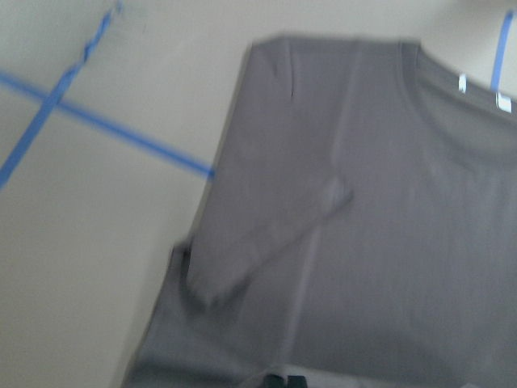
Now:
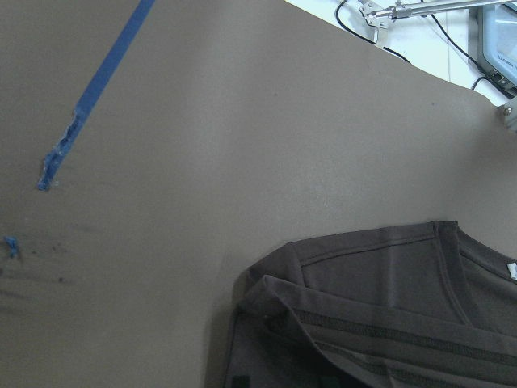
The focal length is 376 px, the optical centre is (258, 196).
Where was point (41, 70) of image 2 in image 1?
out of view
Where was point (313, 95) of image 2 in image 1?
out of view
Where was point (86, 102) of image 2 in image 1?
out of view
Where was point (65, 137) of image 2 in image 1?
out of view
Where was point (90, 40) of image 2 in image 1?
out of view
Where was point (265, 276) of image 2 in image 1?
[264, 48]
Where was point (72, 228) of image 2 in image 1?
[151, 4]
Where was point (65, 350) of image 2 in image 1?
[145, 62]
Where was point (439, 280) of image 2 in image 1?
[394, 78]
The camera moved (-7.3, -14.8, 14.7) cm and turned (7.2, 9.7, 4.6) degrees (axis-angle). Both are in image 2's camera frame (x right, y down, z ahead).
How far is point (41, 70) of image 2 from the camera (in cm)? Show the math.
Match in image 1: out of view, so can't triangulate
Estimated depth ~ 24.5 cm
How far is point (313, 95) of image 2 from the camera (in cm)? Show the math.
Match in image 1: out of view, so can't triangulate
Estimated depth ~ 32.3 cm
